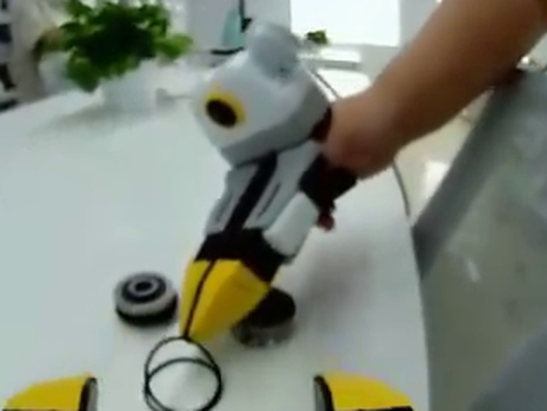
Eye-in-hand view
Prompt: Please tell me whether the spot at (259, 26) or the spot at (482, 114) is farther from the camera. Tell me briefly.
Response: The spot at (482, 114), I'd say.

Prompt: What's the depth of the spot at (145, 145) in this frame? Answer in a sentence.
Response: It's roughly 576 millimetres from the lens.

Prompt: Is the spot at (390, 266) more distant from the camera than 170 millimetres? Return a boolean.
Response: true

